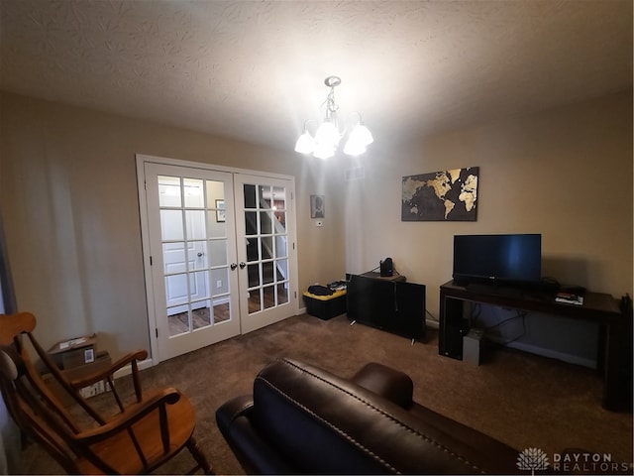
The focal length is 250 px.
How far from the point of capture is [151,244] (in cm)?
242

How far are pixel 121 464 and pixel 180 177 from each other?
223 cm

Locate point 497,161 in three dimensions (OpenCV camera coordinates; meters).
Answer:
(1.89, -0.80, 2.63)

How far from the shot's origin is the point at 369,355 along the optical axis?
2.55 metres

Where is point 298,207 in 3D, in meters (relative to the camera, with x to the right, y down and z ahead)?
(-0.26, -0.43, 3.59)

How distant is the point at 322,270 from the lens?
397 centimetres

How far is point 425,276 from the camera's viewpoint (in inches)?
127

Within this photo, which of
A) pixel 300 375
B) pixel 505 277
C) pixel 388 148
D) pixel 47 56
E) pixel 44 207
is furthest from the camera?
pixel 388 148

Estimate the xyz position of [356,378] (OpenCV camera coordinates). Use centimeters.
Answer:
(20, 72, 130)

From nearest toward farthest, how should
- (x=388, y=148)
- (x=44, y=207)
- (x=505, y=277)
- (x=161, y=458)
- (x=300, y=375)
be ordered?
(x=300, y=375) → (x=161, y=458) → (x=44, y=207) → (x=505, y=277) → (x=388, y=148)

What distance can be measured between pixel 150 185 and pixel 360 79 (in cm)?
207

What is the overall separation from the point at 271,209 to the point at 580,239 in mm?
3156

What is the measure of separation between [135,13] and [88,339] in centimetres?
231

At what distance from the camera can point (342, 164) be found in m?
3.95

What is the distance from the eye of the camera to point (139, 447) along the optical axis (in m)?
1.05

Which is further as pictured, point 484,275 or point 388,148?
point 388,148

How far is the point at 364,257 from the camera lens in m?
3.88

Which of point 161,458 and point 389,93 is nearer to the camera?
point 161,458

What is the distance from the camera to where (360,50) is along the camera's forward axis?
1466 mm

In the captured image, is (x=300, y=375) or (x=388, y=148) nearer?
(x=300, y=375)

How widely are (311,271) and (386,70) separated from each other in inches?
108

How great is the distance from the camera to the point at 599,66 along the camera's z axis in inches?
66.1

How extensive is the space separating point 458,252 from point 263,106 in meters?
2.33
